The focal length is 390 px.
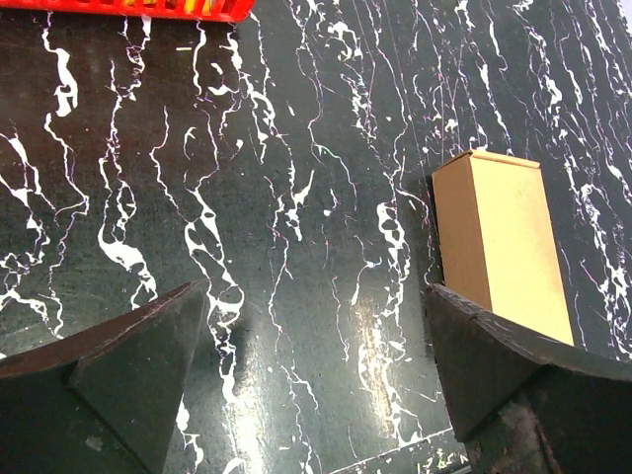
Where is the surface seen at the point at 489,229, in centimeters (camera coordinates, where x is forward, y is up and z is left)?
(32.5, 0.9, -14.5)

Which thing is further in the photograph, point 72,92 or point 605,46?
point 605,46

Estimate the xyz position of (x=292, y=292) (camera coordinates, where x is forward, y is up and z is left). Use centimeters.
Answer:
(29.8, -4.0, 1.9)

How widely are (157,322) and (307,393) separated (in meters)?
0.203

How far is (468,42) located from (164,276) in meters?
0.434

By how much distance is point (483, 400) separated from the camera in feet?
0.318

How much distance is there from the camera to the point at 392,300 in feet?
1.088

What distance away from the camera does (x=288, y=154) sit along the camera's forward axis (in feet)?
1.065

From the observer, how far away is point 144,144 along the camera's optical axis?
0.915 feet

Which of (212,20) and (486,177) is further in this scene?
(486,177)

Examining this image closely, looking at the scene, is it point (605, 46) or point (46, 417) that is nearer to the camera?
point (46, 417)

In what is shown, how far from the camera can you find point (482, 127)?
0.431 m

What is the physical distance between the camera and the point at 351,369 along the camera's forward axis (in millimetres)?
302

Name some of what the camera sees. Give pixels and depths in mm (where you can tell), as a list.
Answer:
- paper box (499, 242): 326 mm
- red basket (128, 8)

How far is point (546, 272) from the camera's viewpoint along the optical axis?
34.2cm

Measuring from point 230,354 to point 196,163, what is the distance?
14.3 centimetres

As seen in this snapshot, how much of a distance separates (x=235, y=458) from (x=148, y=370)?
189 millimetres

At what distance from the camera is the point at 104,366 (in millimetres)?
80
